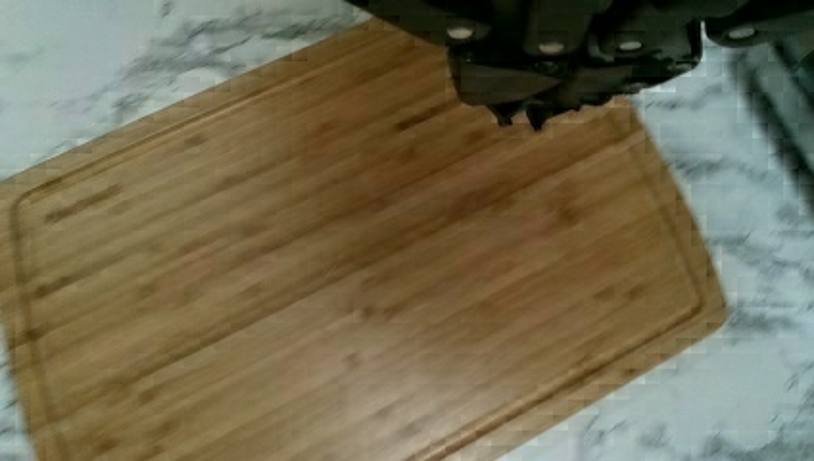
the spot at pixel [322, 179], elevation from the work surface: 1.7 centimetres
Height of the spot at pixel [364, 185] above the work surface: 1.7 centimetres
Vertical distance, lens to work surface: 38.6 centimetres
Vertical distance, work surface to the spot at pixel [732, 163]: 0.0 centimetres
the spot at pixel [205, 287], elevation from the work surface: 1.6 centimetres
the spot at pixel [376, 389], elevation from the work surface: 1.6 centimetres
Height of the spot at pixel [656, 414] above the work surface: 0.0 centimetres
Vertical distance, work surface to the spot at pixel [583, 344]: 1.6 centimetres
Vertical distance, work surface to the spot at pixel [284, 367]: 1.7 centimetres
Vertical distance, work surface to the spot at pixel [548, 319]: 1.7 centimetres
